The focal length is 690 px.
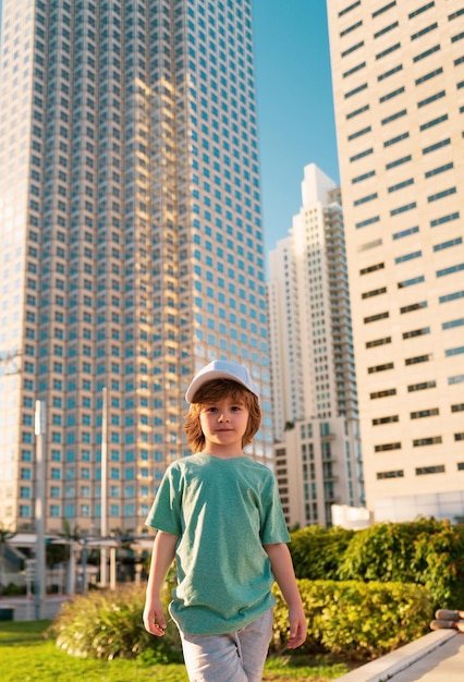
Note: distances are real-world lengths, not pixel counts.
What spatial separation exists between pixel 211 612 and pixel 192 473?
56 cm

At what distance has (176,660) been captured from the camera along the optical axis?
10055 mm

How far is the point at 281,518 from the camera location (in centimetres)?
301

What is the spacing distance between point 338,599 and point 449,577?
6.21ft

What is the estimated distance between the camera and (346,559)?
432 inches

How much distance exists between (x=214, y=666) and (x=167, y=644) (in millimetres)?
8259

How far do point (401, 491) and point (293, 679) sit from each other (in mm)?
70937

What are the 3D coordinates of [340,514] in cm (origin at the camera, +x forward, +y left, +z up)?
(7238, -1132, -1815)

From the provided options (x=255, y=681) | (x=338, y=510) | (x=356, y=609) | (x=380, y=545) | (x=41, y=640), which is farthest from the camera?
(x=338, y=510)

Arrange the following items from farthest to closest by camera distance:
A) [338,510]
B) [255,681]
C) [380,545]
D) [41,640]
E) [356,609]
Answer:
[338,510] > [41,640] > [380,545] > [356,609] > [255,681]

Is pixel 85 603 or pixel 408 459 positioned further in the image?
pixel 408 459

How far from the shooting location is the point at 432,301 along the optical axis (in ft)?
257

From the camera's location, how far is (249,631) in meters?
2.83

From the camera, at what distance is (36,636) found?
1566 cm

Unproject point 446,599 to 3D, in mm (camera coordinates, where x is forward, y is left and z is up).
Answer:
(9930, -3068, -3708)

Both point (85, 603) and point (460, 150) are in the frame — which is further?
point (460, 150)

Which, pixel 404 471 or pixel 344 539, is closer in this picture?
pixel 344 539

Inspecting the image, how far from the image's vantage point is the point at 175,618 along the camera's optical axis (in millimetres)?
2832

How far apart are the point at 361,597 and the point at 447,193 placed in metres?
76.6

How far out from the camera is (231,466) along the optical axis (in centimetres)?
294

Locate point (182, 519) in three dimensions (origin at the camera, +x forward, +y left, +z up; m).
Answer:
(2.97, 0.21, -0.76)

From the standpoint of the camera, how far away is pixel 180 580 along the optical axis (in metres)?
2.90

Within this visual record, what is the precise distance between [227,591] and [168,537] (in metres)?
0.38
